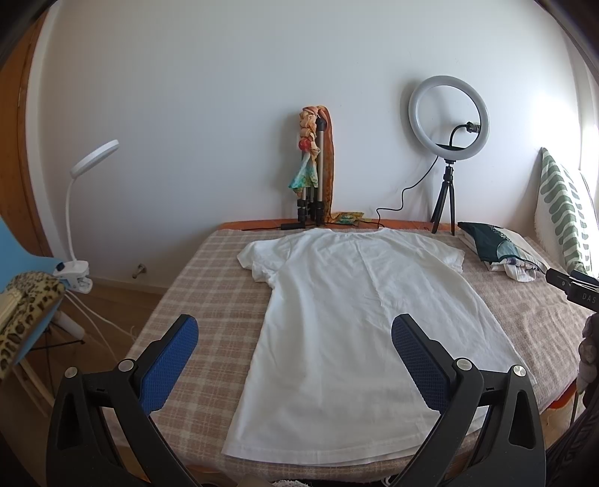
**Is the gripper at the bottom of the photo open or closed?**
It is open

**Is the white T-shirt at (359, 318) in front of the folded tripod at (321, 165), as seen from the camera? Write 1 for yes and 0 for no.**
1

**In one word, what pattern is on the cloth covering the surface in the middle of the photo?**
Plaid

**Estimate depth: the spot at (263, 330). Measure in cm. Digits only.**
31.8

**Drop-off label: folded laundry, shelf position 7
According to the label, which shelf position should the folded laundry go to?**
The folded laundry should go to shelf position 7.

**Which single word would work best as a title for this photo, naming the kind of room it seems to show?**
Bedroom

